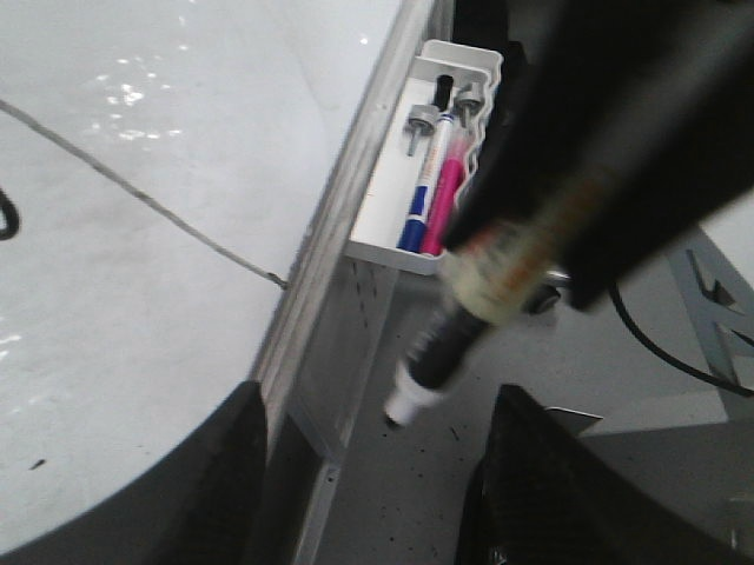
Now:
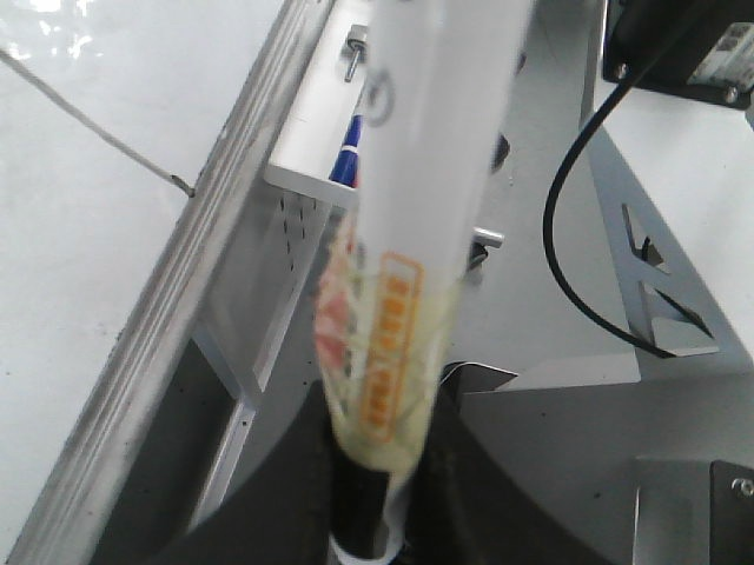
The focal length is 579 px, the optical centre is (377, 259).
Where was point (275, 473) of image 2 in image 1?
on the gripper
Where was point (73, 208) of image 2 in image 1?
[197, 311]
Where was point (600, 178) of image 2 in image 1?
hidden
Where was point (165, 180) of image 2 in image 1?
[263, 278]
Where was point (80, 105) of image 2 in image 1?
[198, 226]
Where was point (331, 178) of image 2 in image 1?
[399, 246]
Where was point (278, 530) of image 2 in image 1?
on the gripper
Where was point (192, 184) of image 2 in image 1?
[285, 278]
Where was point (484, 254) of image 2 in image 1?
[557, 296]
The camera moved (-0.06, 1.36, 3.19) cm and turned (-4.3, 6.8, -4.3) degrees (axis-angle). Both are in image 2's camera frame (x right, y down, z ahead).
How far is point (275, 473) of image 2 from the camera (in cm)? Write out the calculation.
Same point in image 1: it moves with the camera, so can't triangulate
Depth by eye ≈ 7.9 cm
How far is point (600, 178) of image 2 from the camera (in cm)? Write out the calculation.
Same point in image 1: hidden, so can't triangulate
Depth by eye ≈ 38.8 cm
